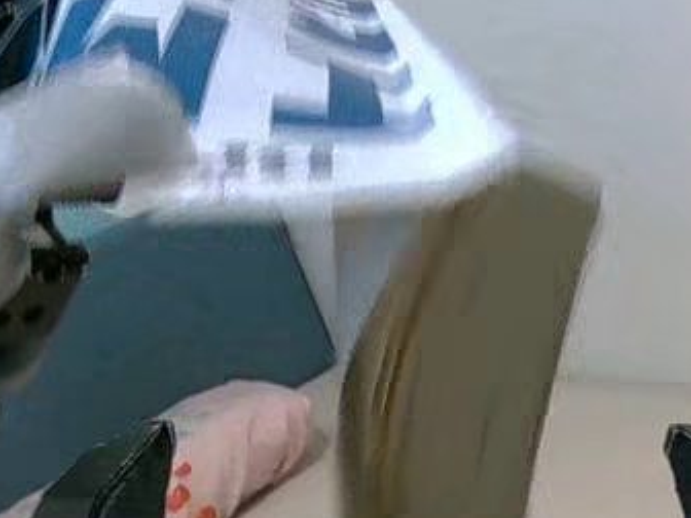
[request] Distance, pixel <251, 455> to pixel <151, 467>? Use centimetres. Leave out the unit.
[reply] 102.2
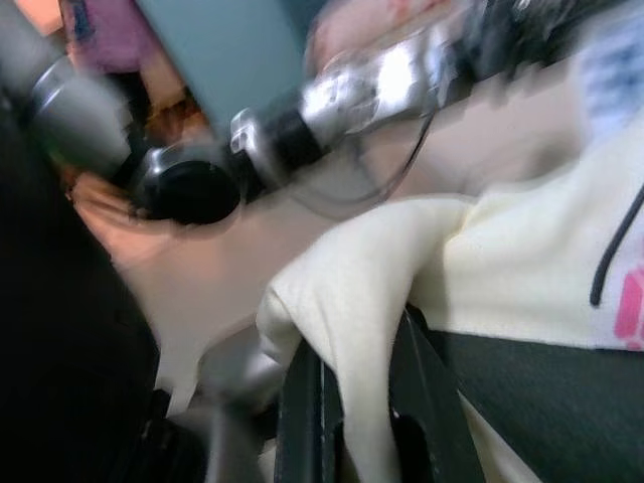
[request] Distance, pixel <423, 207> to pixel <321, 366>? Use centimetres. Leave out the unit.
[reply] 5.0
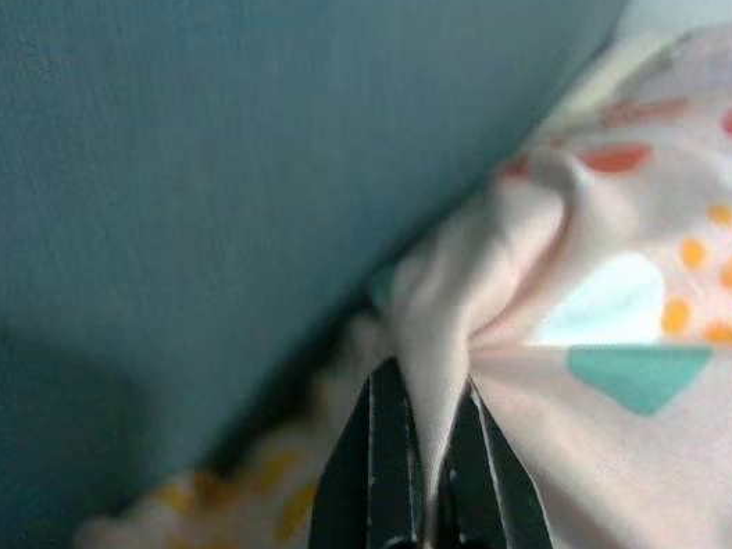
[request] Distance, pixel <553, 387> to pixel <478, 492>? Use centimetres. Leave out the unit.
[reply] 3.7
